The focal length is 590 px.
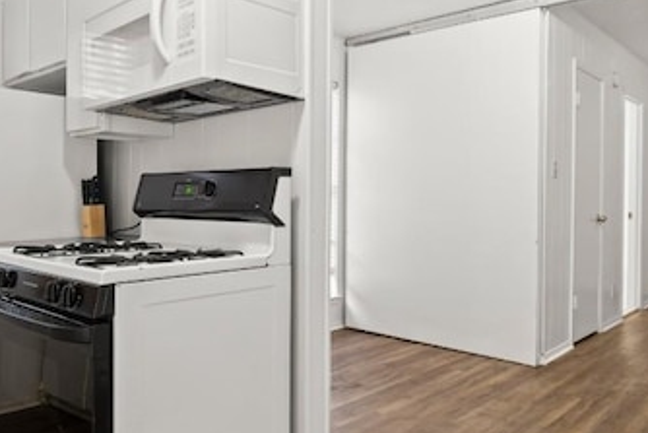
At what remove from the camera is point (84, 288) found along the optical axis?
148cm

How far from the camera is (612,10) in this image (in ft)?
14.0

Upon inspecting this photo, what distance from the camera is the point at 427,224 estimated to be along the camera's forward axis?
4489mm

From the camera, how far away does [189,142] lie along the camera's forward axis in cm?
239

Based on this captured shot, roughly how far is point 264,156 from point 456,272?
263 cm

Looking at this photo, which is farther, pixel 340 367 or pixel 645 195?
pixel 645 195

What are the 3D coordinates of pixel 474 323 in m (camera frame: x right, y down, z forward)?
(1.06, 0.75, 4.26)

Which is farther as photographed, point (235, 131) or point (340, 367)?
point (340, 367)

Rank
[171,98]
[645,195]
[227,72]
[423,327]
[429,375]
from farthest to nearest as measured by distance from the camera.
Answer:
1. [645,195]
2. [423,327]
3. [429,375]
4. [171,98]
5. [227,72]

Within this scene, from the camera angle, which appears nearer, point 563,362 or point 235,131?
point 235,131

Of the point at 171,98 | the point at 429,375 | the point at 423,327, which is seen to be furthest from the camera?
the point at 423,327

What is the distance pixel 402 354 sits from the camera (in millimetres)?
4262

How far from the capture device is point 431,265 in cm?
447

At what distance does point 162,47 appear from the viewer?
175cm

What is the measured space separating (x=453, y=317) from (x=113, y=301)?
130 inches

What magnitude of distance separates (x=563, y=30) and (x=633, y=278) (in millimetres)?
3025

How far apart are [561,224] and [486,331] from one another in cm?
92

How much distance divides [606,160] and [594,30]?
1.08m

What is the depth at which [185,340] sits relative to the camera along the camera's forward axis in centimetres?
162

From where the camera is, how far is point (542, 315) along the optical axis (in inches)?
156

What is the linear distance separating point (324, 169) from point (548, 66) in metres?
2.51

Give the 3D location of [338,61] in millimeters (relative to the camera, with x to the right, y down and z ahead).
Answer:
(117, -1305, 4897)

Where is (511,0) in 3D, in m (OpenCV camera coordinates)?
(1.26, -1.46, 3.98)
